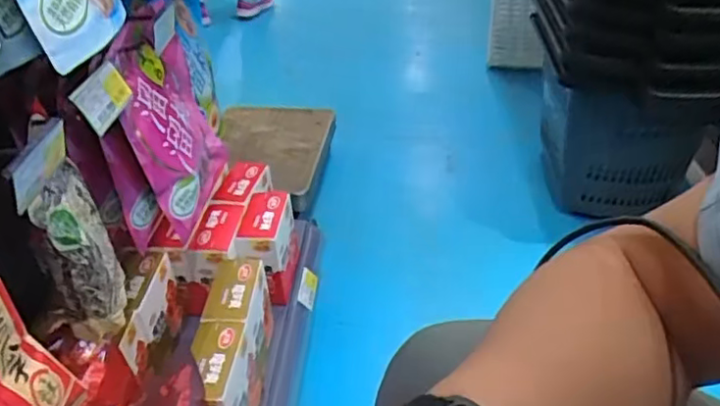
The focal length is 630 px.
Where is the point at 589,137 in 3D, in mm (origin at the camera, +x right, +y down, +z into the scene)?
(469, -134, 1291)

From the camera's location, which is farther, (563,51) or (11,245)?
(563,51)

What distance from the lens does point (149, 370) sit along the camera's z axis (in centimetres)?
90.7

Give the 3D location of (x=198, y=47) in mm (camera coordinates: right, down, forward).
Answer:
(-271, -261, 1047)

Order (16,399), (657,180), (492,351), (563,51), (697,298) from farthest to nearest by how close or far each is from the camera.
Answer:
(657,180) > (563,51) > (16,399) > (697,298) > (492,351)

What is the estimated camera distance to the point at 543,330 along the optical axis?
330 millimetres

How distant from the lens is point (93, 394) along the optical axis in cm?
71.6

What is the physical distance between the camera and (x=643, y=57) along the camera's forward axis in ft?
3.795

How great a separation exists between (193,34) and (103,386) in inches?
23.33

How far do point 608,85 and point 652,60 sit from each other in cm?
12.2

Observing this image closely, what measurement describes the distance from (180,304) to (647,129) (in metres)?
0.924

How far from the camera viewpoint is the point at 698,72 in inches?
45.05

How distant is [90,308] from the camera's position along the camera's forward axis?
2.195 ft

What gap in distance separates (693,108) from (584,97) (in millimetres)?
199

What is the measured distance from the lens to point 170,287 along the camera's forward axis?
0.981m

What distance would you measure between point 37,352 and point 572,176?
1.121m

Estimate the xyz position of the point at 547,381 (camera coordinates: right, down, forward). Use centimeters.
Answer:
(9.4, 8.9, 31.6)

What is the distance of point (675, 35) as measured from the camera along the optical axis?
1094 millimetres

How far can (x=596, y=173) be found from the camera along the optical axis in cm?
134.3

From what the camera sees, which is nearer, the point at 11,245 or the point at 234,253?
the point at 11,245

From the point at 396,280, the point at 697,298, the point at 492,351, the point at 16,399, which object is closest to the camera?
the point at 492,351

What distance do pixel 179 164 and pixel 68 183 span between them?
18.5 cm

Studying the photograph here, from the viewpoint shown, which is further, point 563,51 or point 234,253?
point 563,51
